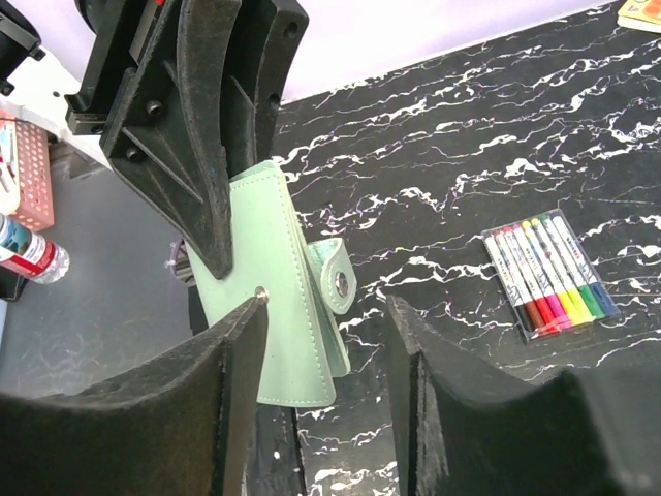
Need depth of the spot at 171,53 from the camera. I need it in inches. 7.1 inches
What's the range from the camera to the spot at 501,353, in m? 0.494 metres
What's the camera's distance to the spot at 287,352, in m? 0.196 metres
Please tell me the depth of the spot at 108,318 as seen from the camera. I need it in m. 0.655 metres
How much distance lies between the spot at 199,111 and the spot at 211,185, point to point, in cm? 3.1 centimetres
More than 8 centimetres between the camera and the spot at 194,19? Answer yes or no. Yes
